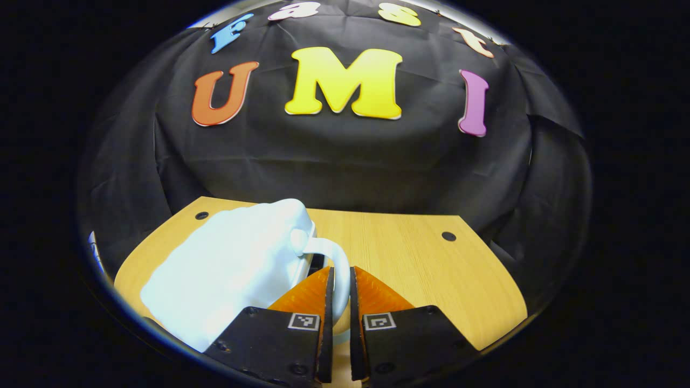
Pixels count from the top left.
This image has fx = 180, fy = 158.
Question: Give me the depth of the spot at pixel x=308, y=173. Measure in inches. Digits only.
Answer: 20.1

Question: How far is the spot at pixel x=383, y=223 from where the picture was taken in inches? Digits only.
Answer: 19.9

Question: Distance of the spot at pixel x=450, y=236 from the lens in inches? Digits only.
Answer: 17.7

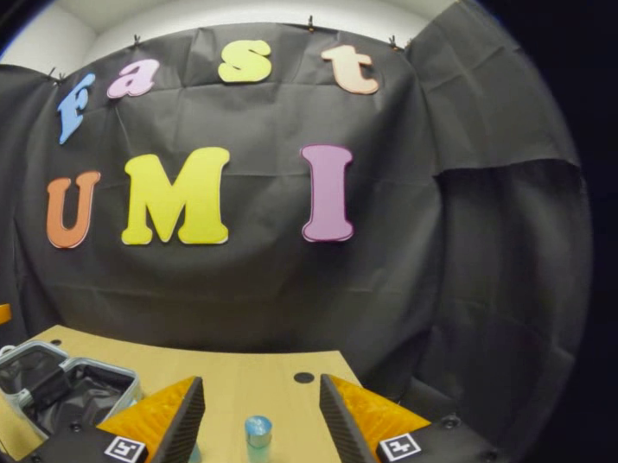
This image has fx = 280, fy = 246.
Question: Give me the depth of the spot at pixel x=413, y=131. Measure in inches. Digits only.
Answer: 34.6

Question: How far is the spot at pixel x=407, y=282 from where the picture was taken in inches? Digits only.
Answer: 32.5

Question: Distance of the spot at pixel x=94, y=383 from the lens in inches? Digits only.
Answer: 14.6

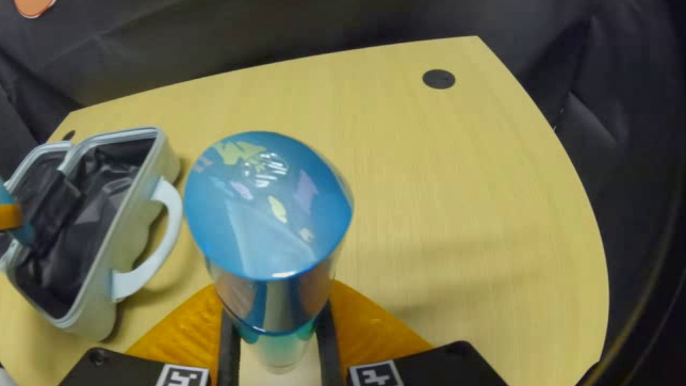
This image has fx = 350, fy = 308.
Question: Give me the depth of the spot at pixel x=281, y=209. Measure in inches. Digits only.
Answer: 2.7

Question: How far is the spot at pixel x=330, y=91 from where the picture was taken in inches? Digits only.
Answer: 19.9

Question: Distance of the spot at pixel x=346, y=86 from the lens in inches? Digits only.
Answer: 19.9

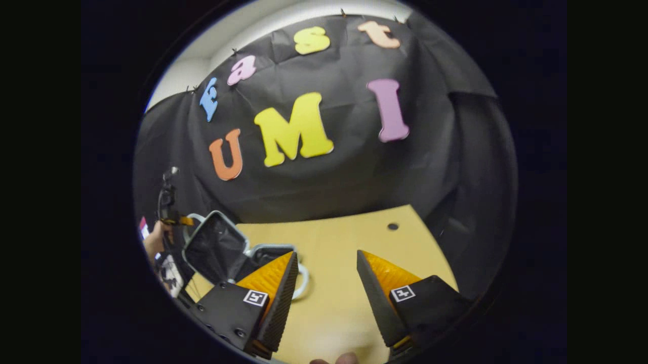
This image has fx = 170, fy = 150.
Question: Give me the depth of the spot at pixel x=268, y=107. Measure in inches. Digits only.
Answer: 25.6

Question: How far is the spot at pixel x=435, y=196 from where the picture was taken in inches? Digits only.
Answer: 28.0

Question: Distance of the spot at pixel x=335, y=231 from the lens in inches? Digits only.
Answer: 27.4

